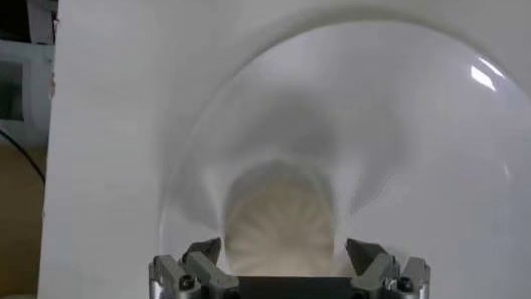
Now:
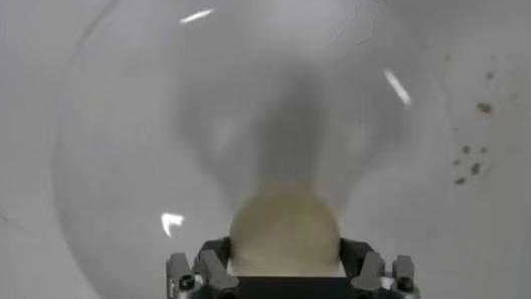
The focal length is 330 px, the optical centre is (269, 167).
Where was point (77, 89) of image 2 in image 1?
[186, 170]
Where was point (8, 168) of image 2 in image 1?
[105, 253]
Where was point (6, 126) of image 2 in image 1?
[103, 208]
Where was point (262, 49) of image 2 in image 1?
[369, 116]
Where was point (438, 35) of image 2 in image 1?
out of view
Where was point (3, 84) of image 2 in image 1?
[100, 163]
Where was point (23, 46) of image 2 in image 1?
[120, 123]
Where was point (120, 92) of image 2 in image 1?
[227, 169]
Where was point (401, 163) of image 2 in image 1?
[511, 226]
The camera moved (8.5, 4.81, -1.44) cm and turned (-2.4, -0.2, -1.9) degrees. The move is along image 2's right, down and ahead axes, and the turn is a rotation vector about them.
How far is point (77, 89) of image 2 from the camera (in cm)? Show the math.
Same point in image 1: (186, 170)
Lens distortion: small
Without the rotation = (186, 170) rotated by (2.4, 0.2, 1.9) degrees = (187, 153)
Parallax in x = 187 − 77 = 110 px
Pixels from centre = 187 − 269 = -82 px
Depth = (focal length × move right − pixels from centre × move ahead) / parallax = (330 × 8.5 − (-82) × (-1.44)) / 110 = (2805 − 118.08) / 110 = 2686.92 / 110 = 24.4 cm
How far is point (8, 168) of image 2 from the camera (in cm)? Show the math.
Same point in image 1: (105, 253)
Lens distortion: small
Without the rotation = (105, 253) rotated by (2.4, 0.2, 1.9) degrees = (105, 233)
Parallax in x = 105 − 8 = 97 px
Pixels from centre = 105 − 269 = -164 px
Depth = (focal length × move right − pixels from centre × move ahead) / parallax = (330 × 8.5 − (-164) × (-1.44)) / 97 = (2805 − 236.16) / 97 = 2568.84 / 97 = 26.5 cm
